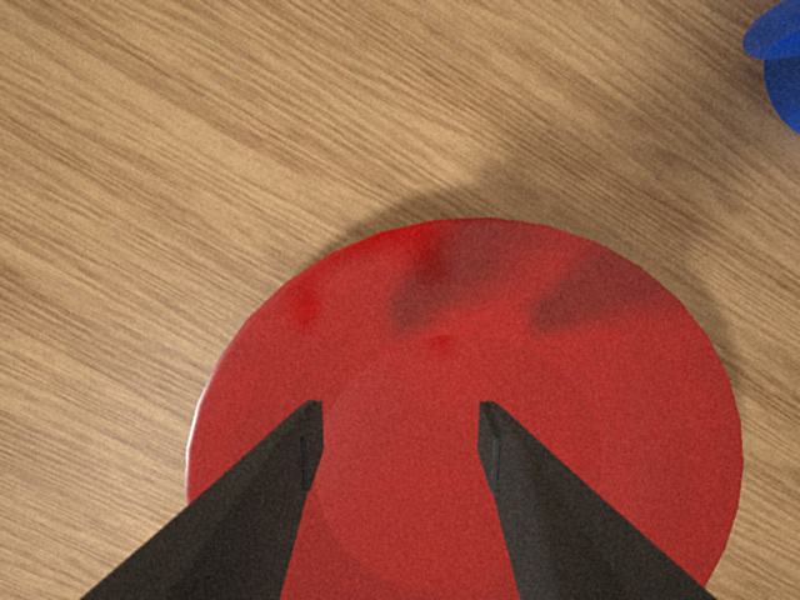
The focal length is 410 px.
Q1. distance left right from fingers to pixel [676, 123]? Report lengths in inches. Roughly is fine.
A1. 4 in to the right

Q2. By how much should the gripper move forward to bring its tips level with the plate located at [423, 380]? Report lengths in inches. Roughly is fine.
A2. 2 in

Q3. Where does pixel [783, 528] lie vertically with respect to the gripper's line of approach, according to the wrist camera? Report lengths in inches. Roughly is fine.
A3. 3 in down

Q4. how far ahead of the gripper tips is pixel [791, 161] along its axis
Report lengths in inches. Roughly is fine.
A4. 2 in

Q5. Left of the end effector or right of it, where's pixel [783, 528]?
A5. right

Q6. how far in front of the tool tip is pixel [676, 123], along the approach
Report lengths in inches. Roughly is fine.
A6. 2 in

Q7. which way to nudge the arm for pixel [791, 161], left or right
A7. right

